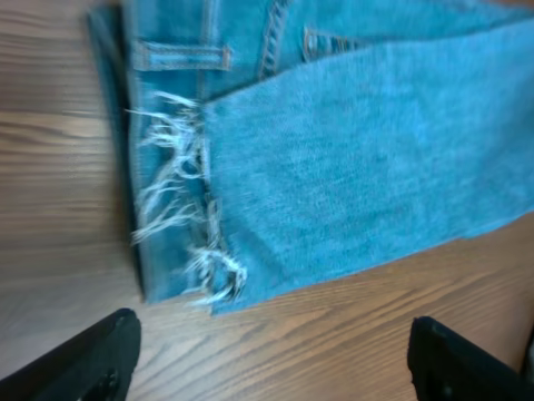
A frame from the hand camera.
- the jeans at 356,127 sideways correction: right by 57 mm
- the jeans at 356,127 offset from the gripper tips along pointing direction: 186 mm
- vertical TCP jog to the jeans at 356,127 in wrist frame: up by 6 mm
